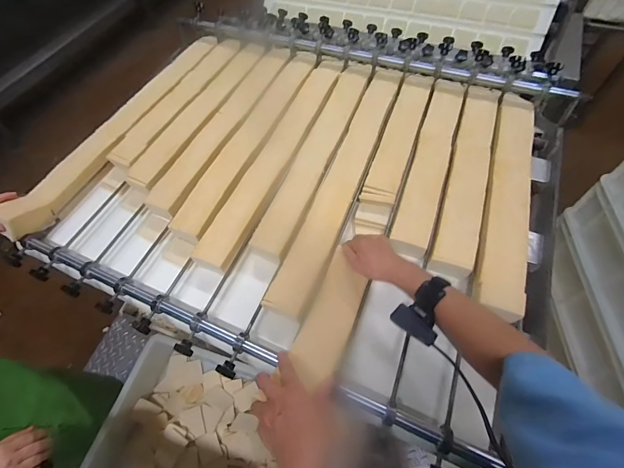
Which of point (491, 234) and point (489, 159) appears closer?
point (491, 234)

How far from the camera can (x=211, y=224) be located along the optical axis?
0.719 m

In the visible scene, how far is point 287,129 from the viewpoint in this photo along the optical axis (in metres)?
0.828

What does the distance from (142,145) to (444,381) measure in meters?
0.896

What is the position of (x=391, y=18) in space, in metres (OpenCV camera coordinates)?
(0.317, -0.864, 1.292)

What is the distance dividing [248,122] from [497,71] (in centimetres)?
81.6

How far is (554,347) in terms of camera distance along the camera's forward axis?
0.899 m

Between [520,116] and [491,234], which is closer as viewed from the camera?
[491,234]

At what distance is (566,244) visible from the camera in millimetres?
900

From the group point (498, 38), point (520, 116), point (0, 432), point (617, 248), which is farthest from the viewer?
point (498, 38)

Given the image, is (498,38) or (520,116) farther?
(498,38)

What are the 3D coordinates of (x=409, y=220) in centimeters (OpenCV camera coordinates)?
(20.6, -2.8, 68.1)

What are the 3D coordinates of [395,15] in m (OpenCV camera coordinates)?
(0.335, -0.876, 1.292)

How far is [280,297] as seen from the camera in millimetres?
608

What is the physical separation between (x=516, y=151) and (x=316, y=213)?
49.2 centimetres

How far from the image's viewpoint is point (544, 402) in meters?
0.316

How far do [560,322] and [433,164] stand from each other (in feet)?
1.977

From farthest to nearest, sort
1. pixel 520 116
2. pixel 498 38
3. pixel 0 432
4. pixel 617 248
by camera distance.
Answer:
pixel 498 38 > pixel 520 116 > pixel 617 248 > pixel 0 432

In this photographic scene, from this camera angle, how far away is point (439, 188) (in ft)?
2.330

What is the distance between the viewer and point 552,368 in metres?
0.350

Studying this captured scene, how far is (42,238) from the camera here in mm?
746

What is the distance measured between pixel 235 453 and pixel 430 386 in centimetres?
61.0

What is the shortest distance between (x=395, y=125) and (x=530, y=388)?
0.677 m
